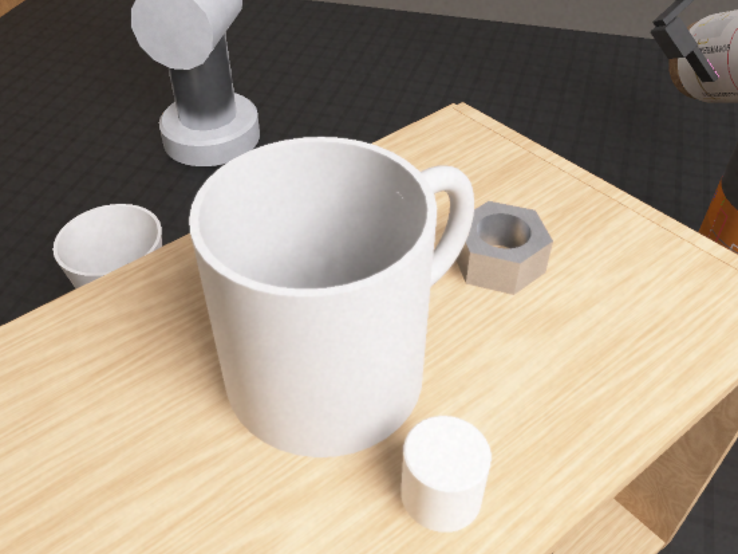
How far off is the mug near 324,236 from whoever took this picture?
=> 30.4 centimetres.
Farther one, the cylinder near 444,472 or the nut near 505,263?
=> The nut.
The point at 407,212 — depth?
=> 27.0 centimetres.
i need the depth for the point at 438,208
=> 38.1 centimetres.
